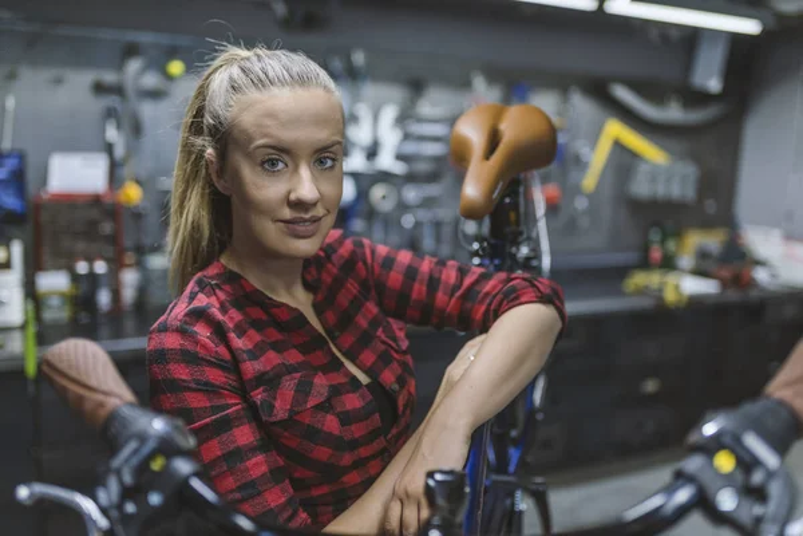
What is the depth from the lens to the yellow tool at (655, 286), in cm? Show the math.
Opposite edges: (624, 278), (688, 299)
Physical span across the view ≈ 31.6 cm
Span in the image = √((688 − 624)² + (299 − 278)²) = 67 px
Focal length ≈ 690 px
Depth = focal length × physical span ÷ span in the image = 690 × 31.6 ÷ 67 = 325.4 cm
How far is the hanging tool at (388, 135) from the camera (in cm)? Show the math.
Opposite edges: (390, 103), (390, 173)
Physical span across the view ≈ 30.4 cm
Span in the image = 173 − 103 = 70 px
Depth = focal length × physical span ÷ span in the image = 690 × 30.4 ÷ 70 = 299.7 cm
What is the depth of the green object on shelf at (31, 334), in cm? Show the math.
Opposite edges: (30, 298), (30, 380)
Physical span across the view ≈ 19.0 cm
Span in the image = 380 − 298 = 82 px
Depth = focal length × physical span ÷ span in the image = 690 × 19.0 ÷ 82 = 159.9 cm
